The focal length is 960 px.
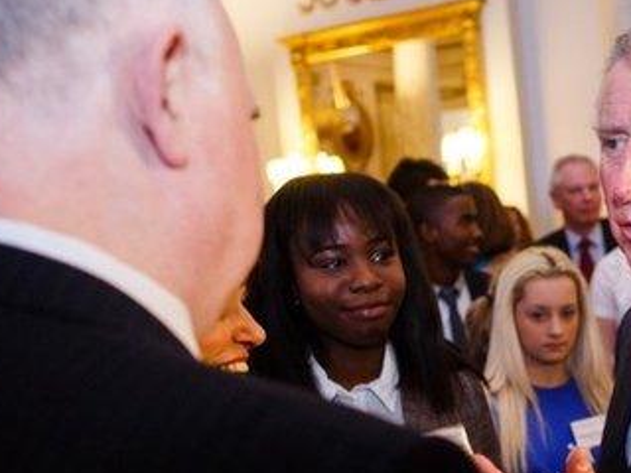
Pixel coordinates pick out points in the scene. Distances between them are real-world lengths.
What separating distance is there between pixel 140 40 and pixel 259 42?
26.2 ft

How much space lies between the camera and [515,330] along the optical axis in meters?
3.15

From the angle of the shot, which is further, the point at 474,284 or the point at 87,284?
the point at 474,284

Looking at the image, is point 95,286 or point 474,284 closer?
point 95,286

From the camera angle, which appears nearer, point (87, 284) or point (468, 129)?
point (87, 284)

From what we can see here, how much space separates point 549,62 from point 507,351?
461 centimetres

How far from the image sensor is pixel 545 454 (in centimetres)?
283

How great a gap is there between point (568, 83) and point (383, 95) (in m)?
1.63

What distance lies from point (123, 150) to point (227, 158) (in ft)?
0.33

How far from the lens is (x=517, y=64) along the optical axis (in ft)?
23.7

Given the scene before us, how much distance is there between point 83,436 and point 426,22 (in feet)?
23.5

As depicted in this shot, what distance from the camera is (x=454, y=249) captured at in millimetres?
4506

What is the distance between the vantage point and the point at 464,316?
4.33 metres

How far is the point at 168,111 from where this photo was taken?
2.63 ft

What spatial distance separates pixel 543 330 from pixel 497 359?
7.1 inches

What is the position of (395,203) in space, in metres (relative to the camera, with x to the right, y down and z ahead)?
(0.21, -0.09, 2.52)

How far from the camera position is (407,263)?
2.57 metres

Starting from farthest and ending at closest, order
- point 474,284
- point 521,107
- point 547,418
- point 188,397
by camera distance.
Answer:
point 521,107 > point 474,284 > point 547,418 > point 188,397

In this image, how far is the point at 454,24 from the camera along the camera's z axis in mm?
7366

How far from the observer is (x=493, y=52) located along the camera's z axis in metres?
7.25

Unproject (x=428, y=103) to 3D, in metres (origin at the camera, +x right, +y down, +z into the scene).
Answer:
(0.92, -1.08, 7.66)

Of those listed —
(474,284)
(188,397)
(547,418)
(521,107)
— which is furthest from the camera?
(521,107)

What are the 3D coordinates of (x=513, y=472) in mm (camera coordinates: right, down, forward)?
(571, 680, 2736)
